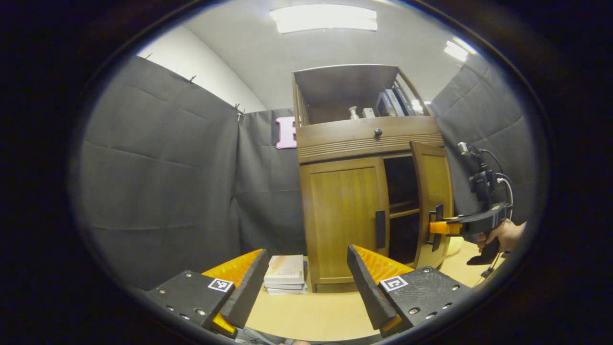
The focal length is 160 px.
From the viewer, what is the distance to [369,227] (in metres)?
0.476

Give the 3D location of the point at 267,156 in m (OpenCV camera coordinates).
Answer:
(-0.305, -0.170, 1.196)

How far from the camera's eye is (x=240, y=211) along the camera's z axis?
1.021 meters

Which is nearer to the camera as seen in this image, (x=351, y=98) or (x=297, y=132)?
(x=297, y=132)

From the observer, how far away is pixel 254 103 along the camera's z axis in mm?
2043

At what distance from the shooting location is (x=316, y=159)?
1.732 ft

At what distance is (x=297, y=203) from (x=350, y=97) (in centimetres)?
95.4

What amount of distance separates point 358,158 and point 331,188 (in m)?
0.155

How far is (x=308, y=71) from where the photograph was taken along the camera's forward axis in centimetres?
71.6

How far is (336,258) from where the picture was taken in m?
0.487

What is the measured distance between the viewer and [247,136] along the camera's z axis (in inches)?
48.24

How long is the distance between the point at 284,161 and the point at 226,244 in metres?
0.825

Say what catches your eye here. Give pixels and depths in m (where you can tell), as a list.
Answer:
- drawer knob (378, 132): 0.489 m
- wooden shoe cabinet (364, 143): 0.508 m
- black handle (380, 229): 0.445 m
- light wooden table (306, 311)
- open top shelf (383, 103): 0.721 m

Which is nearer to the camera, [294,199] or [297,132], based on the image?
[297,132]

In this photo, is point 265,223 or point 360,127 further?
point 265,223

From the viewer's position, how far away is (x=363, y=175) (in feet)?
1.625

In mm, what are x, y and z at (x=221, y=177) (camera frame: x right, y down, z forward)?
(-588, 16, 962)

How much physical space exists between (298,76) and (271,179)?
846 millimetres
